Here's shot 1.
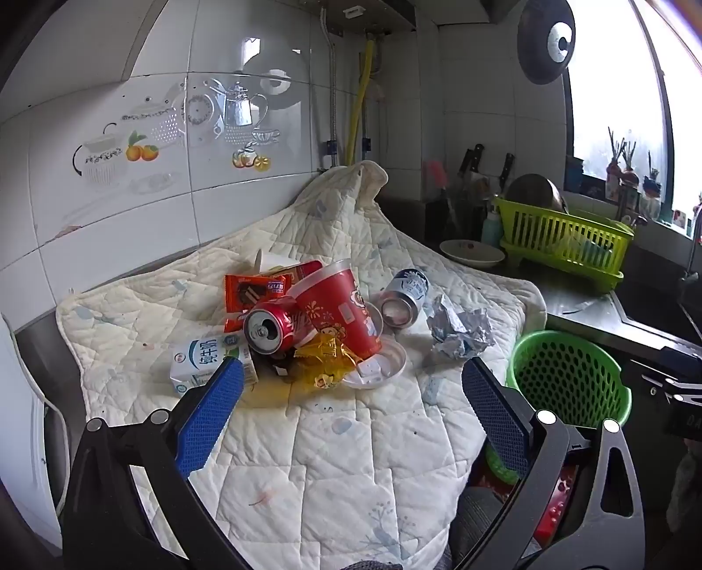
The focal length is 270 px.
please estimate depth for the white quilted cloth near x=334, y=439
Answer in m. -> Around 0.238 m.
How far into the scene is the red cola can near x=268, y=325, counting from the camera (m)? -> Roughly 0.299 m.
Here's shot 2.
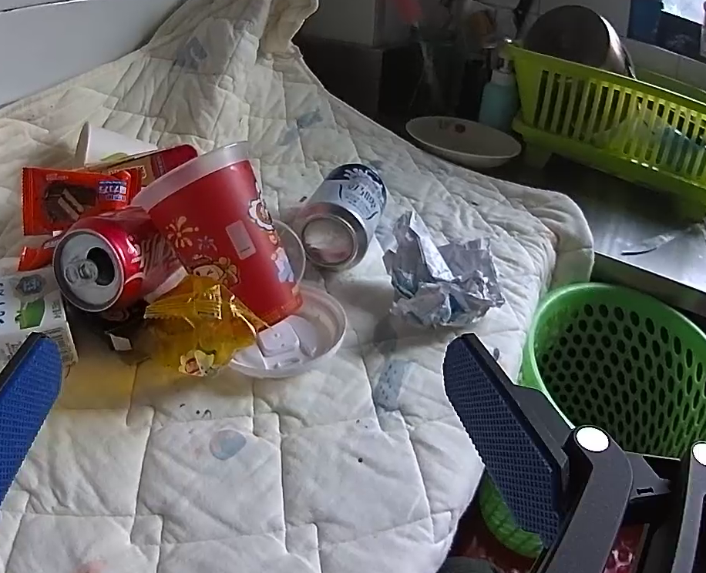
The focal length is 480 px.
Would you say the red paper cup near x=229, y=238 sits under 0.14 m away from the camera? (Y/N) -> N.
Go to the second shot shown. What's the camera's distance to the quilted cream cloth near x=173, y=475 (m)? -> 0.235 m.
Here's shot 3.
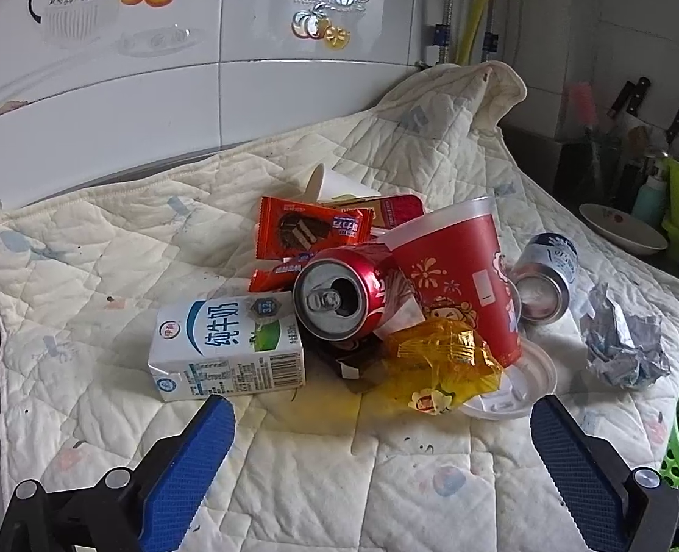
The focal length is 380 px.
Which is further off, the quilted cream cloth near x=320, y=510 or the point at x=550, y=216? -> The point at x=550, y=216 is the more distant one.
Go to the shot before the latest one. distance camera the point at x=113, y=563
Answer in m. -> Close to 0.184 m.
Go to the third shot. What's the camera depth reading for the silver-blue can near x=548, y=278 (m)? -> Roughly 0.295 m.
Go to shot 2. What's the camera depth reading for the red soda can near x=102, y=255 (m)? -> I'd say 0.264 m.
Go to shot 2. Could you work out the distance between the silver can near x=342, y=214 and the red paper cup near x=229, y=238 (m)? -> 0.122 m or so.
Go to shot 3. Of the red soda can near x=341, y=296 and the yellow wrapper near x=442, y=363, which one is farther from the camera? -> The red soda can sits farther back.
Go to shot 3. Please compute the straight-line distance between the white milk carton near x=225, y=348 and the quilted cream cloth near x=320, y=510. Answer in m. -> Somewhere around 0.117 m.
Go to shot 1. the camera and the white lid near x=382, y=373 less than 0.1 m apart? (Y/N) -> N.
